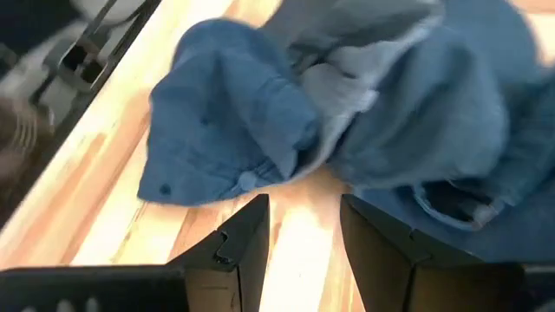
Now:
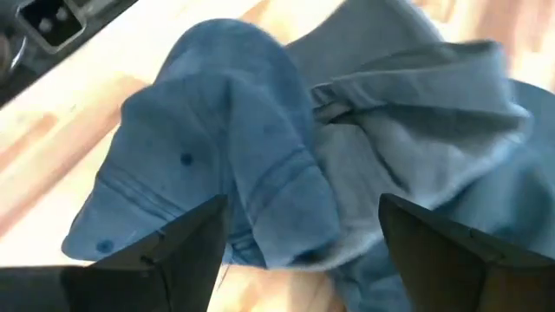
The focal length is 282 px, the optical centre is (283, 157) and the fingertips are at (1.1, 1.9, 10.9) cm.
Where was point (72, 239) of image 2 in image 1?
[142, 190]
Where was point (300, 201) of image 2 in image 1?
[284, 104]
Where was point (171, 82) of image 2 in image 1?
[178, 68]
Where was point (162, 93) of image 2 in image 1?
[174, 78]
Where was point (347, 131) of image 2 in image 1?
[318, 67]
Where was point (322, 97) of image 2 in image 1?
[297, 54]
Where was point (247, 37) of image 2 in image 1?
[225, 28]
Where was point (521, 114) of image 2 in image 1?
[429, 3]
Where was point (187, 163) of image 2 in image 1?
[205, 123]
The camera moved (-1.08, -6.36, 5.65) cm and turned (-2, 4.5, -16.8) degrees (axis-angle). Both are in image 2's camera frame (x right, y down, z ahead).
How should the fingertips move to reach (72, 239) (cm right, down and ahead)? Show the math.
Same point in image 1: (142, 190)
Lens distortion: small
With the camera's turn undone = (142, 190) rotated by (2, -4.5, 16.8) degrees = (111, 134)
Parallax in y = 134 - 239 = -105 px
Pixels from centre = 134 - 157 = -23 px
Depth = (focal length * move down - pixels from centre * move ahead) / parallax = (282 * (-6.36) - (-23) * 5.65) / (-105) = (-1793.52 - (-129.95)) / (-105) = -1663.57 / (-105) = 15.8 cm
Right of the camera ~ -12.0 cm
Down from the camera ~ 4.7 cm
Offset = (right, down, depth) - fingertips = (-12.0, 4.7, 15.8) - (1.1, 1.9, 10.9) = (-13.1, 2.8, 4.9) cm
Would closing now pinch that exact spot? no
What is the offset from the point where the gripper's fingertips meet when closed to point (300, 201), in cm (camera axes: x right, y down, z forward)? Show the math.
Same point in image 1: (284, 104)
Lens distortion: small
With the camera's turn undone = (284, 104) rotated by (2, -4.5, 16.8) degrees = (279, 93)
Parallax in y = 93 - 201 = -108 px
Pixels from centre = 93 - 157 = -64 px
Depth = (focal length * move down - pixels from centre * move ahead) / parallax = (282 * (-6.36) - (-64) * 5.65) / (-108) = (-1793.52 - (-361.6)) / (-108) = -1431.92 / (-108) = 13.3 cm
Right of the camera = (x - centre x) * depth / focal length = (300 - 283) * 13.3 / 282 = 0.8 cm
Down from the camera = (y - centre y) * depth / focal length = (201 - 157) * 13.3 / 282 = 2.1 cm
Offset = (right, down, depth) - fingertips = (0.8, 2.1, 13.3) - (1.1, 1.9, 10.9) = (-0.3, 0.2, 2.4) cm
Would closing now pinch that exact spot? no
